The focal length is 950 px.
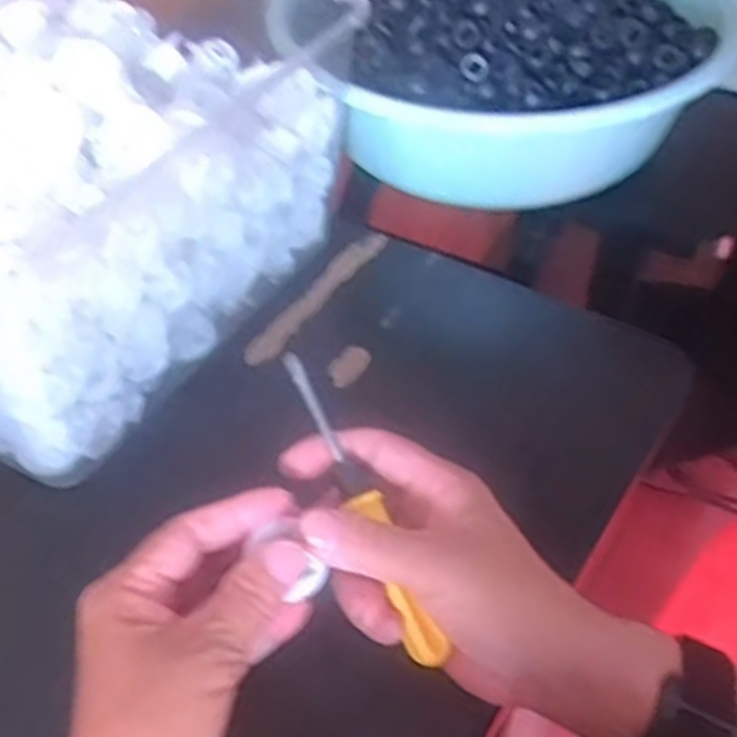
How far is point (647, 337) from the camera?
554 mm

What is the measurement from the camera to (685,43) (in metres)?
0.588

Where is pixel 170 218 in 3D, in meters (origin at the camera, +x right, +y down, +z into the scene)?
(-0.095, -0.071, 0.457)

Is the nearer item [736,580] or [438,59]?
[438,59]

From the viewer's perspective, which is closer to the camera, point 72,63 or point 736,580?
point 72,63

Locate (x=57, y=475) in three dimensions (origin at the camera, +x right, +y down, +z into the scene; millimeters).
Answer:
(-155, 53, 463)

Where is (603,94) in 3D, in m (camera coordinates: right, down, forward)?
(0.134, -0.156, 0.566)

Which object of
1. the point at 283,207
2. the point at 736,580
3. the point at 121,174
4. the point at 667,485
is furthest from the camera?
the point at 667,485

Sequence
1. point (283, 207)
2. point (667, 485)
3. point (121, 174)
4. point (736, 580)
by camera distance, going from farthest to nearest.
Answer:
point (667, 485)
point (736, 580)
point (283, 207)
point (121, 174)

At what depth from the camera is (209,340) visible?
533 millimetres

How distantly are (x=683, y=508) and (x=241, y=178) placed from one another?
1043mm

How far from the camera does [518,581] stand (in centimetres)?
35.7

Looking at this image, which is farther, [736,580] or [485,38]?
[736,580]

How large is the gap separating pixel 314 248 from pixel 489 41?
15.9cm

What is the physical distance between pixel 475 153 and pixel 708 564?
0.415 meters

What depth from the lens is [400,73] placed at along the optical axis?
590 mm

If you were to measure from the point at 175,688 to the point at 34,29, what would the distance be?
1.251 feet

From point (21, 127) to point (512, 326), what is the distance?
0.947 ft

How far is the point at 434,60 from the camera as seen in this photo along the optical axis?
1.933 feet

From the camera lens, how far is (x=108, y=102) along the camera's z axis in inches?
20.00

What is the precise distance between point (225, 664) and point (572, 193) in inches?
15.51

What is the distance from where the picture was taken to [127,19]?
21.90 inches

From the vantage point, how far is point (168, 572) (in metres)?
0.353
